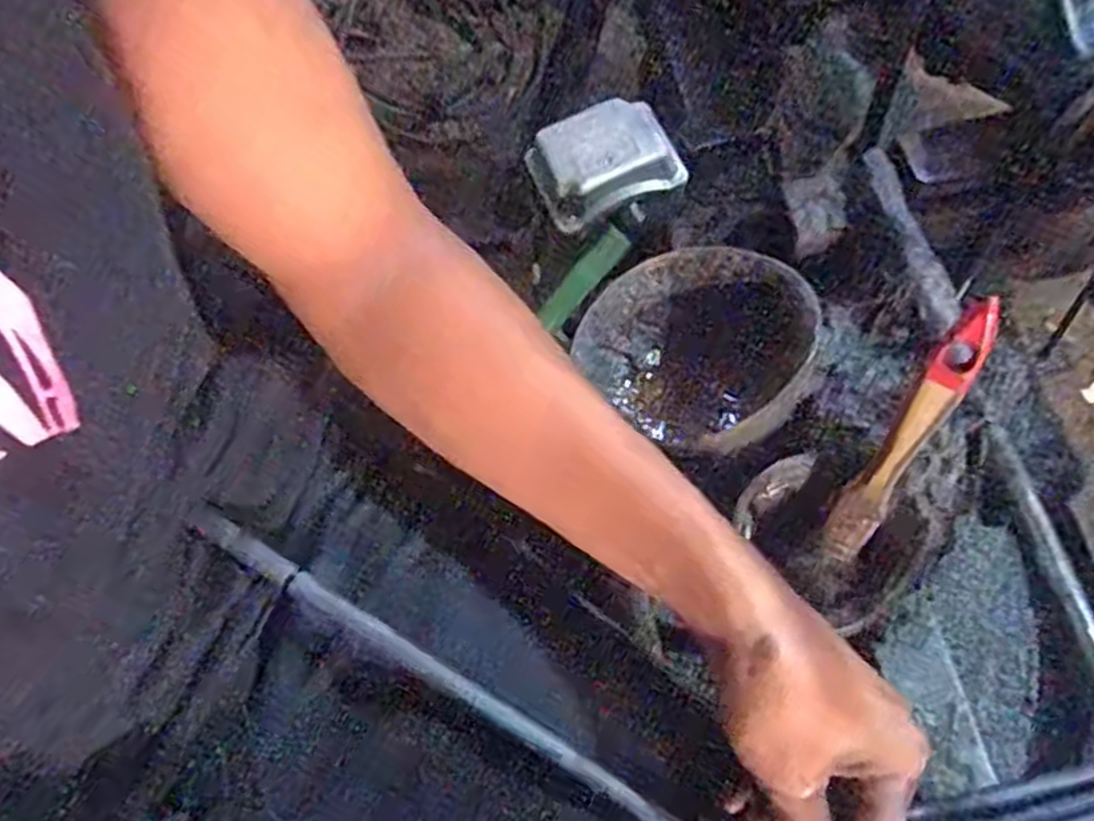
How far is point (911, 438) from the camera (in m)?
0.368
